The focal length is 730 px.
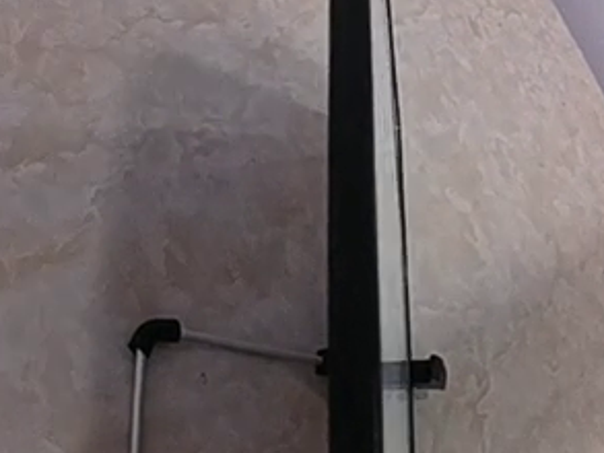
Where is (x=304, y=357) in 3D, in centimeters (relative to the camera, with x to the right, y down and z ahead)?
(0.1, 6.7, 36.7)

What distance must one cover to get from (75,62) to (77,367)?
0.516ft

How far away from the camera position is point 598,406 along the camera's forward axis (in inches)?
19.63

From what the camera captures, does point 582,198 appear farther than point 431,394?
Yes

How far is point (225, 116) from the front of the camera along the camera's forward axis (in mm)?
401

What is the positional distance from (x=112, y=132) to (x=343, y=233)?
0.959 ft

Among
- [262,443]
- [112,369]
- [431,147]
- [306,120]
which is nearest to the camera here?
[112,369]

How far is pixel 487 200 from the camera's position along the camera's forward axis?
1.670 feet

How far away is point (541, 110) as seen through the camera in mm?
606

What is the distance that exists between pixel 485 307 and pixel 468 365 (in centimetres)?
4.8

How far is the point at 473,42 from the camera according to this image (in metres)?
0.584

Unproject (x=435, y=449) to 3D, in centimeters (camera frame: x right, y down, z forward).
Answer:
(7.5, 12.6, 39.3)

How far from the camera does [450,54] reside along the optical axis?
55.7cm

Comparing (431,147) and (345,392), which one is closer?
(345,392)

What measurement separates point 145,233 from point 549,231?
1.083 ft

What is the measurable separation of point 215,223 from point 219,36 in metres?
0.123

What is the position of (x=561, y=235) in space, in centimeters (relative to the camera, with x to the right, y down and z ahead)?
(20.4, 0.5, 54.9)

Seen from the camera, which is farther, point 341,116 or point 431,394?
point 431,394

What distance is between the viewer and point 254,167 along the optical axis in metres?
0.399

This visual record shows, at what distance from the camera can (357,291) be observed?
0.271 ft

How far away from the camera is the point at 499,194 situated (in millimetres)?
520

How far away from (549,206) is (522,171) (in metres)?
0.036

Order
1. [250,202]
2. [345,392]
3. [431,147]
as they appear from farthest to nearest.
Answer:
[431,147], [250,202], [345,392]
